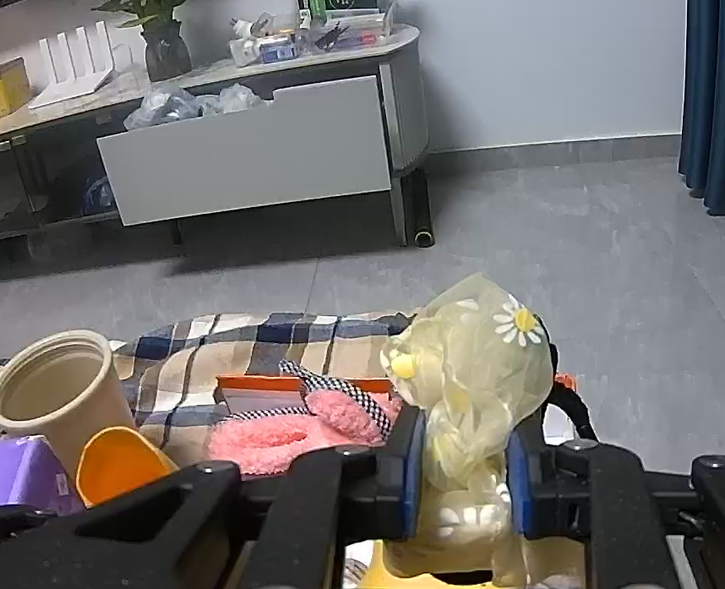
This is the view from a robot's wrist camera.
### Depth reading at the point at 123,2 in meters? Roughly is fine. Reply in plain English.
About 1.3 m.

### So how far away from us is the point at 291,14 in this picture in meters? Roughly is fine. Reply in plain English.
I'd estimate 1.5 m.

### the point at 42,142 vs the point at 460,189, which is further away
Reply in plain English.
The point at 460,189, by depth.

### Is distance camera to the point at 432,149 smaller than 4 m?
Yes

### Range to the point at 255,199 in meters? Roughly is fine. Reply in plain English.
1.3 m or so.

